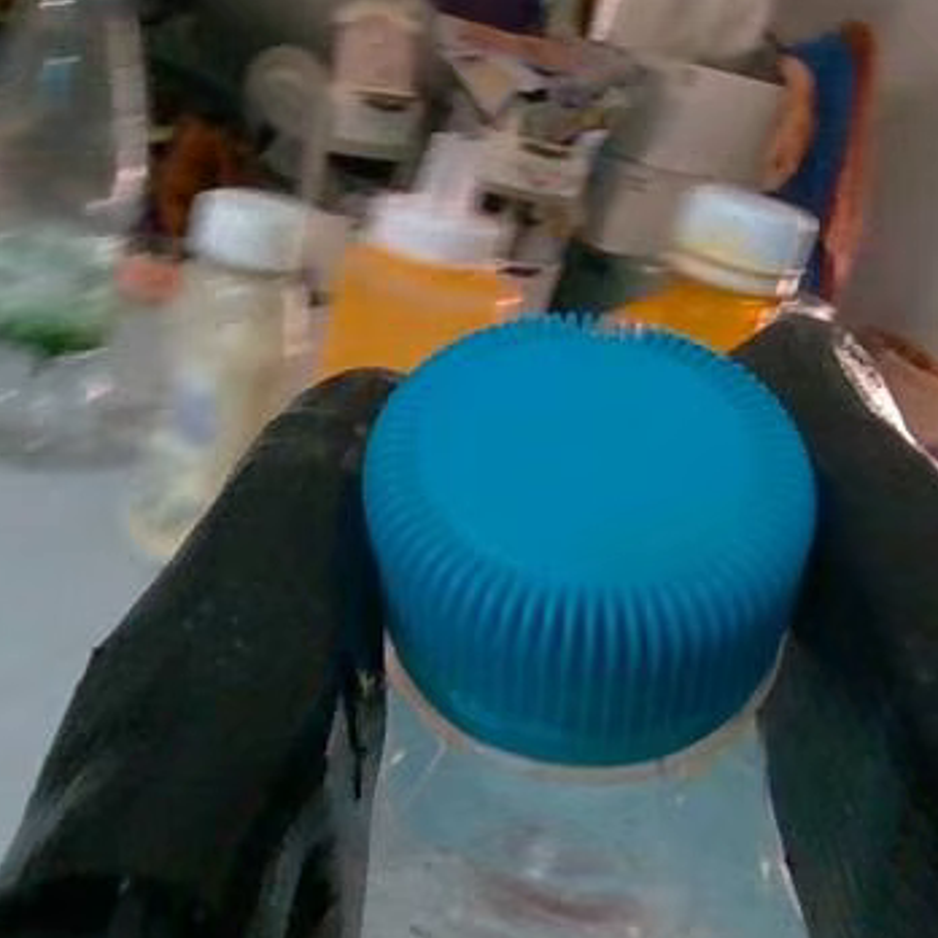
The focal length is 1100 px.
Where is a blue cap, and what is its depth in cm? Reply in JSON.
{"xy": [591, 494], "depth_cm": 6.8}
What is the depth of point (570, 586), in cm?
6.4
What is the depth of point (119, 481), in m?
0.45
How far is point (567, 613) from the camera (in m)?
0.06
